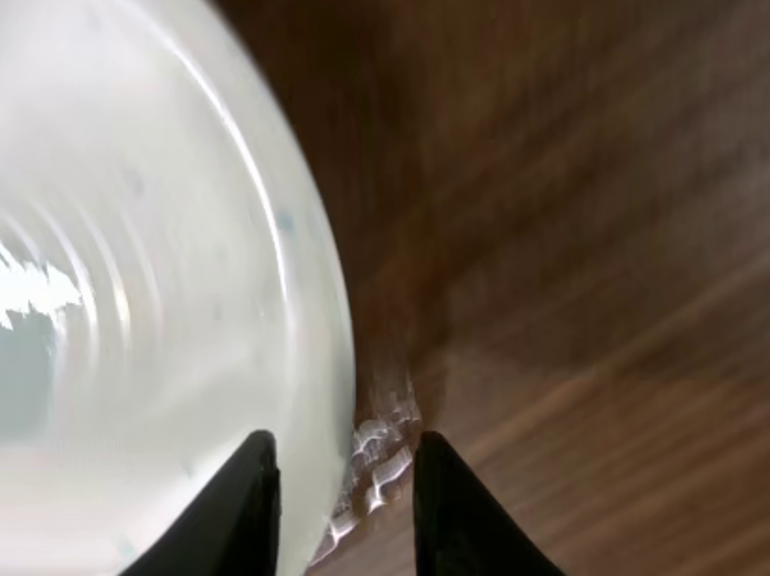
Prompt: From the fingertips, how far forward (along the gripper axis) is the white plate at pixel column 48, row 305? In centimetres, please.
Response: 3.1 cm

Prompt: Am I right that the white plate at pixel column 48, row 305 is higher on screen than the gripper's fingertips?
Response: Yes

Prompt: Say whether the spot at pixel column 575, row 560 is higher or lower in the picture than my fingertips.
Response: Lower

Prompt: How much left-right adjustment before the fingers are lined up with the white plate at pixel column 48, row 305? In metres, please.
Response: Left 0.059 m

